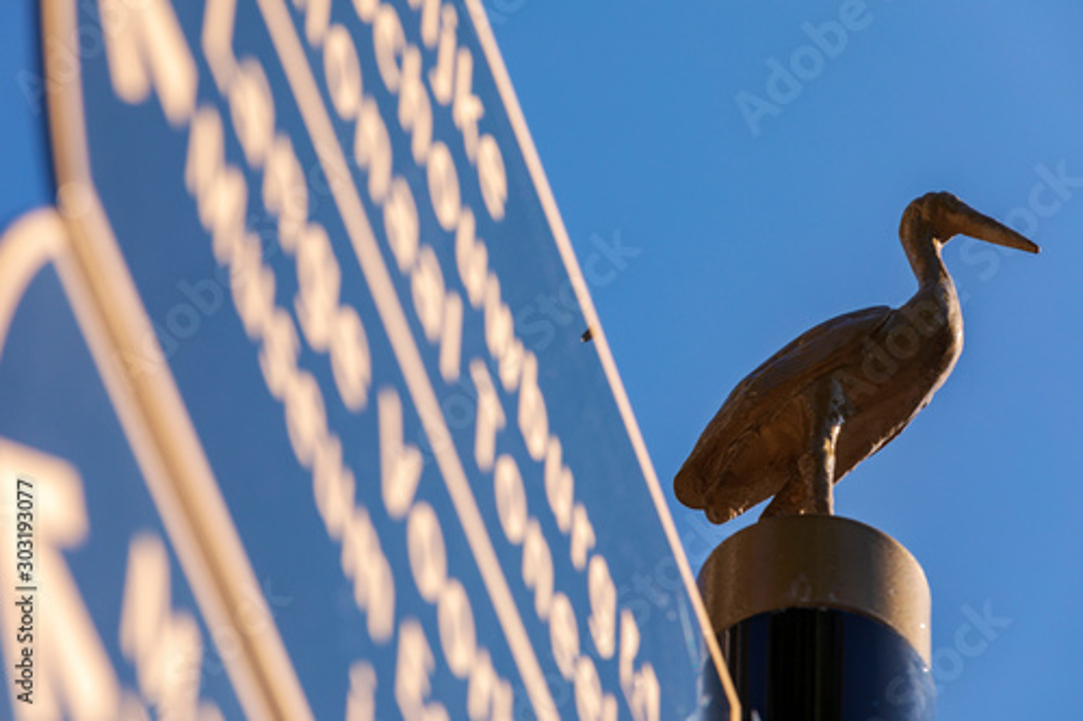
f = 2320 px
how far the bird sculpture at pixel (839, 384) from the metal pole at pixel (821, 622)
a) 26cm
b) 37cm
a
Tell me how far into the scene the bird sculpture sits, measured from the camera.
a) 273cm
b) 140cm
b
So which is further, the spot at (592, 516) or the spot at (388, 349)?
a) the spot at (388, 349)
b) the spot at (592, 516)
b
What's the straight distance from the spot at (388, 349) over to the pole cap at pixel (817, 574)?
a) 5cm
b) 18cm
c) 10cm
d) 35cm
d
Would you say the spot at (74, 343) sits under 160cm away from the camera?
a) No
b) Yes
b
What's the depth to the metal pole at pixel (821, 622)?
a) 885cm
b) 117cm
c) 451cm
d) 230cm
b
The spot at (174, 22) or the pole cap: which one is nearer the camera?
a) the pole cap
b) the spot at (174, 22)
b
